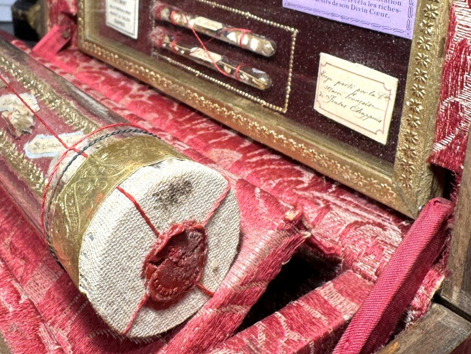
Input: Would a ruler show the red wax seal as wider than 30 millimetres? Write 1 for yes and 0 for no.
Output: 0
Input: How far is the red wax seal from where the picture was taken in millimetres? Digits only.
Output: 272
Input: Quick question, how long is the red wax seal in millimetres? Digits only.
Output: 27
